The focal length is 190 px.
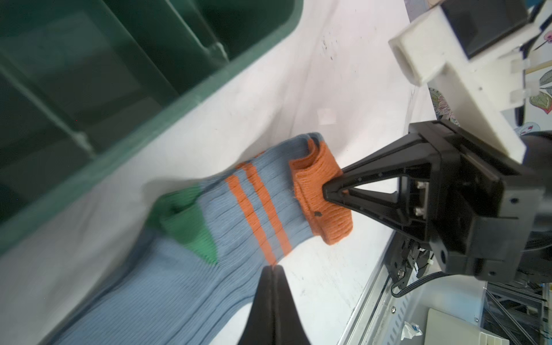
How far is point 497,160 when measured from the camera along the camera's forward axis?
3.82 inches

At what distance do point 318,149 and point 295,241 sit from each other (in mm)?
87

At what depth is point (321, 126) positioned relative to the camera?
0.23 metres

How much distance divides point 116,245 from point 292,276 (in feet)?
0.50

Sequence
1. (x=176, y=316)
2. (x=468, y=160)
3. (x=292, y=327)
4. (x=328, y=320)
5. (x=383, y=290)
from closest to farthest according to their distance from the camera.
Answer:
(x=292, y=327) → (x=468, y=160) → (x=176, y=316) → (x=328, y=320) → (x=383, y=290)

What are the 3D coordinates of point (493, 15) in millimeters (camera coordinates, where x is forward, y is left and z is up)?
(82, -93, 60)

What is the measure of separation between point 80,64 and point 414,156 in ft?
0.67

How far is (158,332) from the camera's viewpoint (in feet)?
0.39

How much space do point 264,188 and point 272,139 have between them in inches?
1.86

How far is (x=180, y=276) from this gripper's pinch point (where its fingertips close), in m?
0.07

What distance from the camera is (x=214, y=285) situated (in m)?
0.14

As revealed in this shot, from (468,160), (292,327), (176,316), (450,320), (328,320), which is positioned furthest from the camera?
(450,320)

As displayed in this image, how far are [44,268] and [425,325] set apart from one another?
535 millimetres

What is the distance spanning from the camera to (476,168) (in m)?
0.10

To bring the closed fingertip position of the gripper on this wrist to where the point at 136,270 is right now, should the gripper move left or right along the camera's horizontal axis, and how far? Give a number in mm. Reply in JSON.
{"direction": "left", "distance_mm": 81}

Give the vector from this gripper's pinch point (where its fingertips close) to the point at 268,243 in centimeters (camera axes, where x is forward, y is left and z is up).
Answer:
(7.5, 0.4, -1.1)

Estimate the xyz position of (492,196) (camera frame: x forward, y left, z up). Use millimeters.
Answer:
(90, -102, -13)

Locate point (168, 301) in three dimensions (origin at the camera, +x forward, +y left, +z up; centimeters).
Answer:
(12.3, 6.7, -7.9)

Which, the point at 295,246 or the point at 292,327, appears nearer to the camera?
the point at 292,327

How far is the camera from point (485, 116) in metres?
0.10

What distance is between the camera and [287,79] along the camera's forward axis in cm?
19.7

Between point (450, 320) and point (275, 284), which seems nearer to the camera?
point (275, 284)

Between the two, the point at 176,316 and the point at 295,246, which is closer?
the point at 176,316

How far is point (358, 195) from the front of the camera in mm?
154

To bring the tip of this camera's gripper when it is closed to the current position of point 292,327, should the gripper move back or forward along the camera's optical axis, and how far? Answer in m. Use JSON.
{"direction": "back", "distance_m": 0.034}

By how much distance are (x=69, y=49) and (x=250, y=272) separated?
179mm

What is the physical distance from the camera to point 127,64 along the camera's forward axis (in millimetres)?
122
